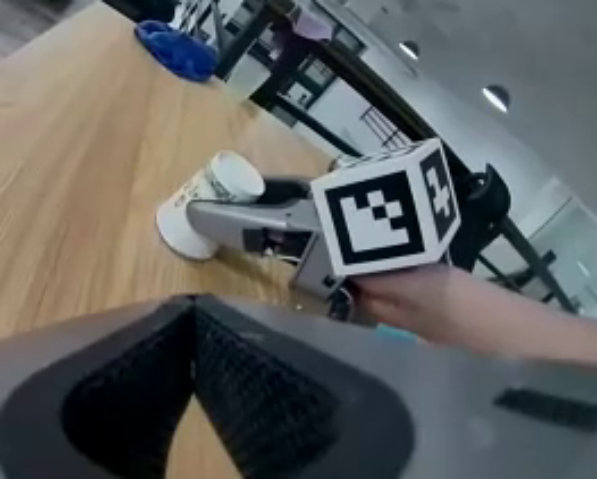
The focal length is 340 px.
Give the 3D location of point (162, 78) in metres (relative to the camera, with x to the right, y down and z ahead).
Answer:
(-0.233, -0.282, 0.529)

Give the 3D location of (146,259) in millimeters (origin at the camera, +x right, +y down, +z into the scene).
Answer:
(-129, 23, 287)

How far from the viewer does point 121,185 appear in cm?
30.8

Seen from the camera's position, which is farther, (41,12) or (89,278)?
(41,12)

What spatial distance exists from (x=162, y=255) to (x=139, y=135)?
0.176m

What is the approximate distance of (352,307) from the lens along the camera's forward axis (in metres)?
0.273

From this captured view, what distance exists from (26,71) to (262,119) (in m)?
0.588

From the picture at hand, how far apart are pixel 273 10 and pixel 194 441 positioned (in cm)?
89.1

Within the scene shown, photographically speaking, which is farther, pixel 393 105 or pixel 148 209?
pixel 393 105

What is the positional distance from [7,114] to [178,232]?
0.658ft

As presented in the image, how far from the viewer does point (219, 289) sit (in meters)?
0.342

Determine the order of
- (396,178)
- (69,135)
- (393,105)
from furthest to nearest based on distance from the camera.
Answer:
1. (393,105)
2. (69,135)
3. (396,178)

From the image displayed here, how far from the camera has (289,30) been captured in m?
0.816

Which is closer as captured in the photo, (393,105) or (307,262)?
(307,262)

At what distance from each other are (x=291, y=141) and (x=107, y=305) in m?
0.701

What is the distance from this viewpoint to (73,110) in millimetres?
304

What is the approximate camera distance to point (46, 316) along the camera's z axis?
189 mm

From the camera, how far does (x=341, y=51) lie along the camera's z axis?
869 mm

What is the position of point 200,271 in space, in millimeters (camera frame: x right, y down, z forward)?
(-92, 34, 336)

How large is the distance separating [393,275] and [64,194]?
26.4 cm

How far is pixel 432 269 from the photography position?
0.247 metres

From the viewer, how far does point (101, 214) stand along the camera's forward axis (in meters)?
0.269

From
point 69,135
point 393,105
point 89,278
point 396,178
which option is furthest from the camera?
point 393,105
